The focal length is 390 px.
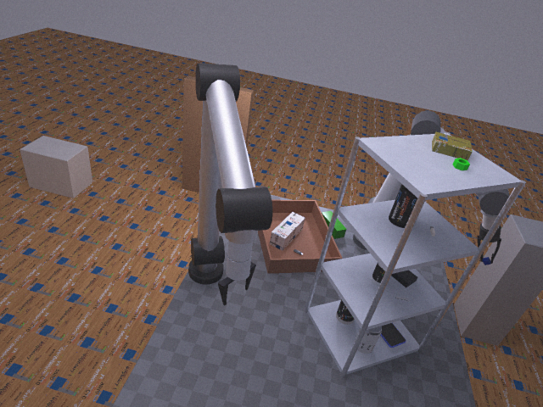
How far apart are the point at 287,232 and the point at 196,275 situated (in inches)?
17.06

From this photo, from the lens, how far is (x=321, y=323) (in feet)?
4.527

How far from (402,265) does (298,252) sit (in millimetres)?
718

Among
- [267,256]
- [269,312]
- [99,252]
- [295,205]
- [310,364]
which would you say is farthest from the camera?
[99,252]

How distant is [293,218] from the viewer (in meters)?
1.760

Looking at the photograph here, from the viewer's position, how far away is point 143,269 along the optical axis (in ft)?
7.992

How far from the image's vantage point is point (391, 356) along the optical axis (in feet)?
4.300

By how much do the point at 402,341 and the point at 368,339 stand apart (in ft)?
0.587

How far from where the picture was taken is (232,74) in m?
1.078

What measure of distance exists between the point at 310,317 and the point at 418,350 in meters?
0.385

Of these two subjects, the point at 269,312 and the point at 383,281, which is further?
the point at 269,312

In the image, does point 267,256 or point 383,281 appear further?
point 267,256

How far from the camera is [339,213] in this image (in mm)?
1155

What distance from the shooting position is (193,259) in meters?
1.407

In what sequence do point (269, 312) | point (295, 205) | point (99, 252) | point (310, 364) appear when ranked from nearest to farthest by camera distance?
point (310, 364)
point (269, 312)
point (295, 205)
point (99, 252)

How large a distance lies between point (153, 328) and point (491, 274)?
188.2 cm

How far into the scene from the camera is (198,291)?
1.437 m

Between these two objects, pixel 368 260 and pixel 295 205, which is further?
pixel 295 205

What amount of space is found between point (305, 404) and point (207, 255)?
22.77 inches

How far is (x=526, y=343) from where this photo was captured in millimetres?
2397

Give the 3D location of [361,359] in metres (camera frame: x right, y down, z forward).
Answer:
(0.292, 0.511, 1.283)

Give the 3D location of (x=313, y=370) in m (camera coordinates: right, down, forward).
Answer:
(0.133, 0.531, 1.244)

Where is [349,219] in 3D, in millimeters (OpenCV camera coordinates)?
(222, 45, 1125)
